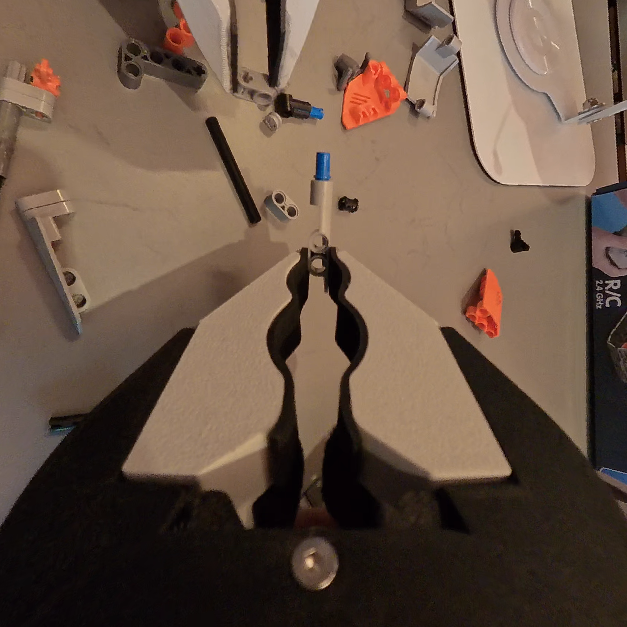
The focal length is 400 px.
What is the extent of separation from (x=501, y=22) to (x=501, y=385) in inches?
11.99

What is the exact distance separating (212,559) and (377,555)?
0.021m

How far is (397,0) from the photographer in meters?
0.224

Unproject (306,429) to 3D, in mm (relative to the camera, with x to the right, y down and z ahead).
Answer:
(-3, 52, 185)

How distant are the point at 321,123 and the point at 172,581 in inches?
7.66

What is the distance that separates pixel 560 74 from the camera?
0.306m

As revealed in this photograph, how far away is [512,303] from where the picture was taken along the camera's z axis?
0.271 metres

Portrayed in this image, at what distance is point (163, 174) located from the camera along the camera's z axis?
0.155 m

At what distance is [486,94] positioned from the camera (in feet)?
0.854

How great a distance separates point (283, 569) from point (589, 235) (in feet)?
1.258

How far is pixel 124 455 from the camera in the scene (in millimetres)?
68

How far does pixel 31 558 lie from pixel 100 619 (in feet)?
0.054

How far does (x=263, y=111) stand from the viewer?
0.585 ft

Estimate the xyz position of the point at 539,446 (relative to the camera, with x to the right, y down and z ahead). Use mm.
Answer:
(39, 23, 69)

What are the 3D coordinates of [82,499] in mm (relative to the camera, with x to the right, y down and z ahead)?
(-35, 28, 62)

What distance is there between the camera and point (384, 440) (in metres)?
0.070

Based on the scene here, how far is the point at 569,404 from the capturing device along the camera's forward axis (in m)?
0.302
